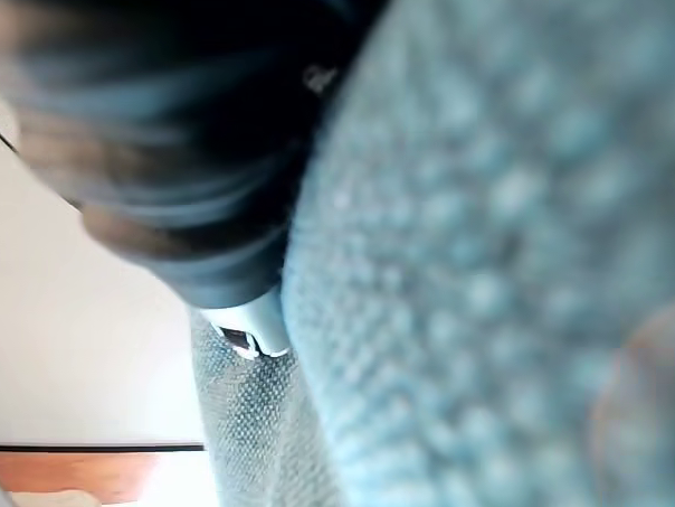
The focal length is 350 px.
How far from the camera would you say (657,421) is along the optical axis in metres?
0.041

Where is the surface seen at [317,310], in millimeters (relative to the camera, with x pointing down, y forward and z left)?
(14, 83, 5)

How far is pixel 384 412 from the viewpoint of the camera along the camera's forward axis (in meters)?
0.067

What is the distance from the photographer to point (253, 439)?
0.355ft

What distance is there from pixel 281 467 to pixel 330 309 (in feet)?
0.202

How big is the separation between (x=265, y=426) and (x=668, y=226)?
0.105m

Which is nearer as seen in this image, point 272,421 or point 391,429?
point 391,429

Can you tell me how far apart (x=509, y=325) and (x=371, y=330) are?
0.024m

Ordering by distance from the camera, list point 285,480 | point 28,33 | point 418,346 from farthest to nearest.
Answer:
point 285,480
point 418,346
point 28,33

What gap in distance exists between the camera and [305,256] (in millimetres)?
85

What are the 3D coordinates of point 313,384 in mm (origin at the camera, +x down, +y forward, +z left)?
(33, 88, 6)

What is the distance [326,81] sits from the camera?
0.065 metres

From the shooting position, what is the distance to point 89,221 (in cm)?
7.4

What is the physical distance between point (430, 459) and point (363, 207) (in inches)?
1.84

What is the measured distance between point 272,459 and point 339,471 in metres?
0.036

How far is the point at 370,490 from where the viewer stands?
73 mm

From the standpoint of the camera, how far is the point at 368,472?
0.073 m

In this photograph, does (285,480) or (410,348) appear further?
(285,480)

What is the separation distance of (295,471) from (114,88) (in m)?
0.100

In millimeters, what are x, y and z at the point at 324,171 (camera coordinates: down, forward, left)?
(-17, 76, 3)

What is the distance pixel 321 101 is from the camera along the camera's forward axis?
0.070 metres

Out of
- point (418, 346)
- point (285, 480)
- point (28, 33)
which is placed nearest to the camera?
point (28, 33)

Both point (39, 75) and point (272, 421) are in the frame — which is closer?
point (39, 75)
